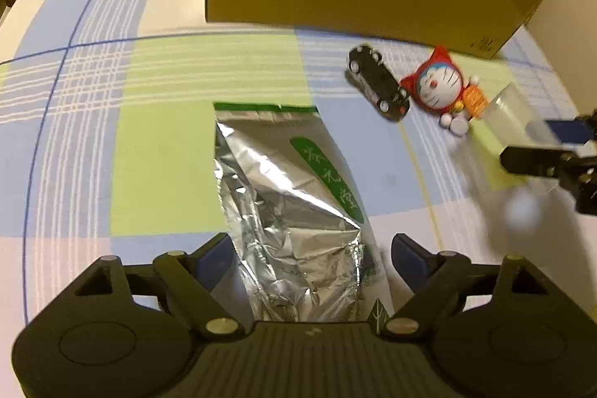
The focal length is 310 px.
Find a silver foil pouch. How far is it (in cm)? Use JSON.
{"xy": [310, 259], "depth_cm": 13.1}
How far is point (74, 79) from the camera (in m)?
0.189
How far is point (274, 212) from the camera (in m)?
0.138
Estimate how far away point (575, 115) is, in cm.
35.4
